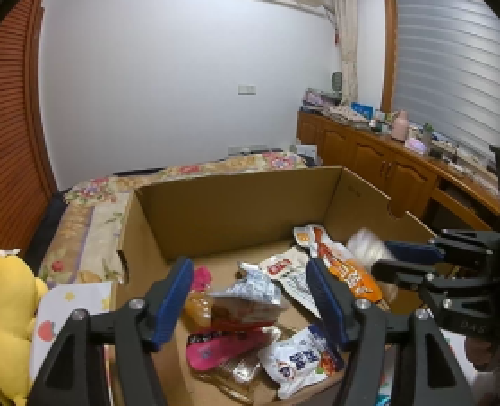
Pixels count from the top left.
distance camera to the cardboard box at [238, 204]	0.28 metres.
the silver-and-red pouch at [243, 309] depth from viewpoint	0.16 metres.
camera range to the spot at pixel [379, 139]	1.30 metres.
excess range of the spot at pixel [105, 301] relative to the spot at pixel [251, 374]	0.07 metres.
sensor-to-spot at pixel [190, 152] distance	1.93 metres.
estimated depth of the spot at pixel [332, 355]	0.18 metres.
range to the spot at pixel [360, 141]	1.44 metres.
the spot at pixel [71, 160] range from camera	1.45 metres.
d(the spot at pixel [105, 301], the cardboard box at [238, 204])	0.23 metres.
